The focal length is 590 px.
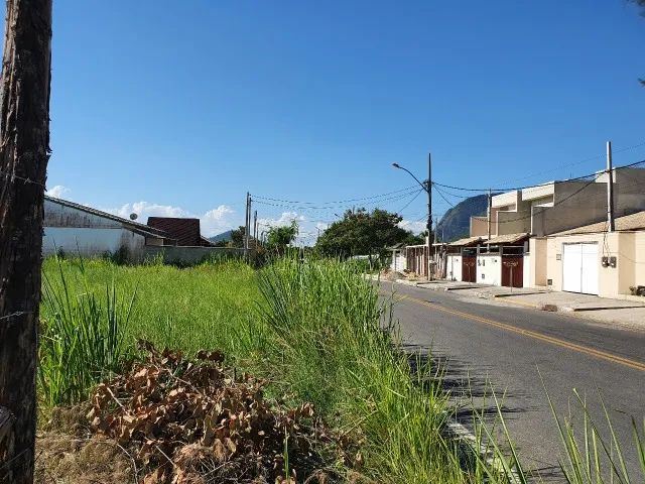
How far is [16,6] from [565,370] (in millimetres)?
8833

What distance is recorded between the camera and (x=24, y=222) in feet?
9.55

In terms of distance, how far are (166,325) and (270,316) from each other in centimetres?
133

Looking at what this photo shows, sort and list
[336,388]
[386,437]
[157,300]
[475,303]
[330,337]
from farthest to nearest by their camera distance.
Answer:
[475,303], [157,300], [330,337], [336,388], [386,437]

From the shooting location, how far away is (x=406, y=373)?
14.9ft

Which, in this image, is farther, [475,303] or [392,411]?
[475,303]

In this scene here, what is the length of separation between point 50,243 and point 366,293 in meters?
33.1

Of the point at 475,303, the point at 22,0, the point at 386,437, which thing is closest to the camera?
the point at 22,0

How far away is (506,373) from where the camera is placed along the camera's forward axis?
870 cm

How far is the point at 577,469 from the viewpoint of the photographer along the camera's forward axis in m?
2.11

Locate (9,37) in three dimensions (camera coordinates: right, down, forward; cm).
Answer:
(-159, -103, 296)

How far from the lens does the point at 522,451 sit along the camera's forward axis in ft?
16.5

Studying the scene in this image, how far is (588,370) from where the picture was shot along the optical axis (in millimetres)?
9312

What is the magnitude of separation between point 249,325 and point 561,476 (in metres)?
3.74

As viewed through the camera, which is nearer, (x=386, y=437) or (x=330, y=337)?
(x=386, y=437)

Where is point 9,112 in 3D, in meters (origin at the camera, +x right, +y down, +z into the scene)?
(-1.55, -0.64, 2.90)

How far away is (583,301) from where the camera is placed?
25500 mm

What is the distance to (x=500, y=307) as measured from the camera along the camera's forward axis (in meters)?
23.8

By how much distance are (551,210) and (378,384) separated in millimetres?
38378

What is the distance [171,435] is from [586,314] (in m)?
20.7

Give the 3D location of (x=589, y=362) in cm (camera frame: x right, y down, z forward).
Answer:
(461, 208, 1012)

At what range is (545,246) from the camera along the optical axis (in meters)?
35.3
